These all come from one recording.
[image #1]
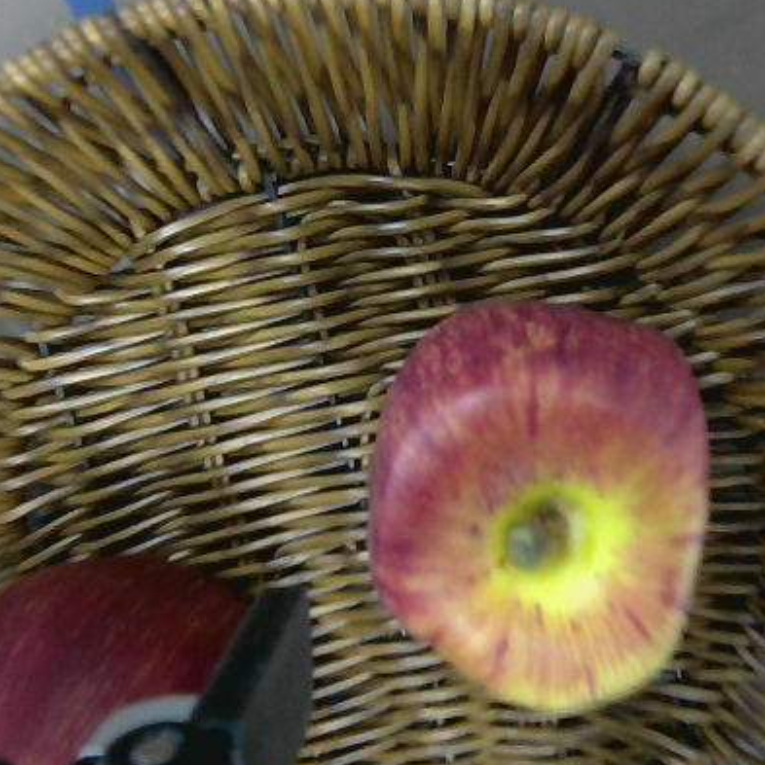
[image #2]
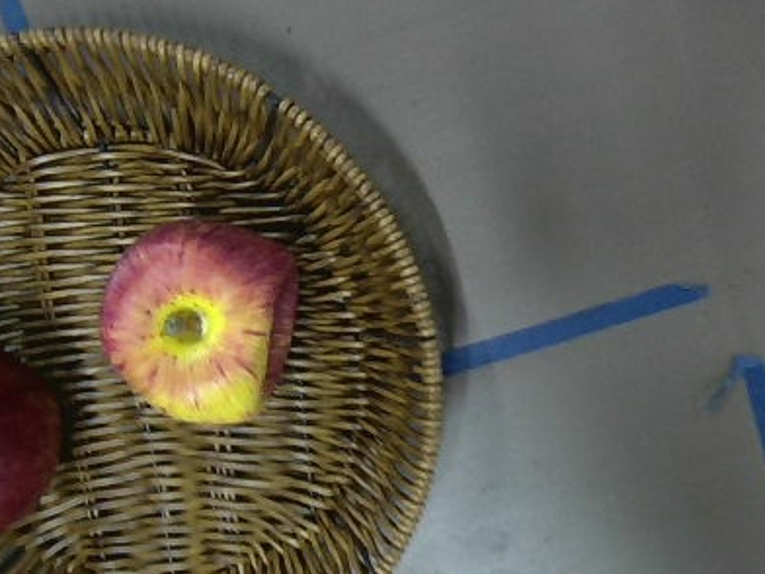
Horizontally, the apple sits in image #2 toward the left.
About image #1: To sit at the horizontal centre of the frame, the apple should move left.
